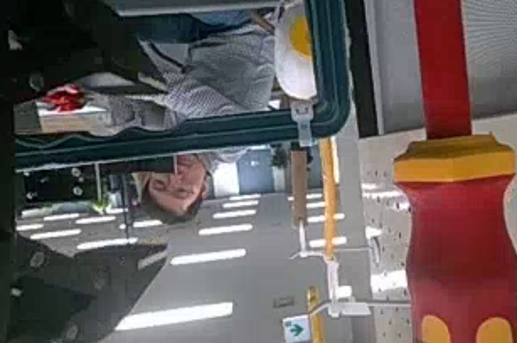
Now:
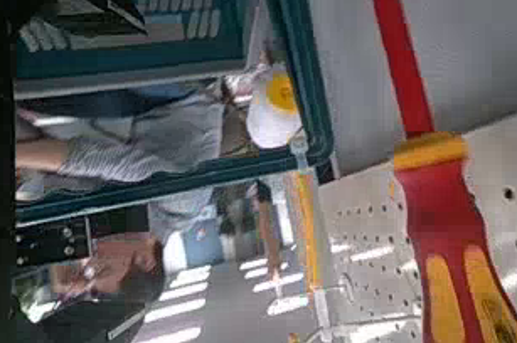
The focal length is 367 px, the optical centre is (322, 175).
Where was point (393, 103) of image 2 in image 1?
hidden
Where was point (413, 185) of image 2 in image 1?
[423, 207]
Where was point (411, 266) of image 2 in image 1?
hidden
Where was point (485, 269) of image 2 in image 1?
out of view
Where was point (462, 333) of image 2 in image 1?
out of view
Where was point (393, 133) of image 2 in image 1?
hidden
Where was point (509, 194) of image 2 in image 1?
out of view
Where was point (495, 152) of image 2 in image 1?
out of view
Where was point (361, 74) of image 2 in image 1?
hidden
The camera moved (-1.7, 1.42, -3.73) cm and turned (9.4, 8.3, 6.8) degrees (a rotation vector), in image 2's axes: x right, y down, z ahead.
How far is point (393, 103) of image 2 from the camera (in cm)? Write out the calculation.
Same point in image 1: hidden, so can't triangulate
Estimated depth ≈ 34.6 cm
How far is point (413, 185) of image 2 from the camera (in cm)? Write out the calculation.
Same point in image 1: (423, 207)
Lens distortion: small
Without the rotation = (423, 207) rotated by (-9.4, -8.3, -6.8) degrees = (376, 258)
Parallax in y = 258 − 185 = 73 px
Pixels from centre = 258 − 175 = 83 px
Depth = (focal length × move down − pixels from centre × move ahead) ÷ parallax = (367 × 1.42 − 83 × (-3.73)) ÷ 73 = (521.14 − (-309.59)) ÷ 73 = 830.73 ÷ 73 = 11.4 cm
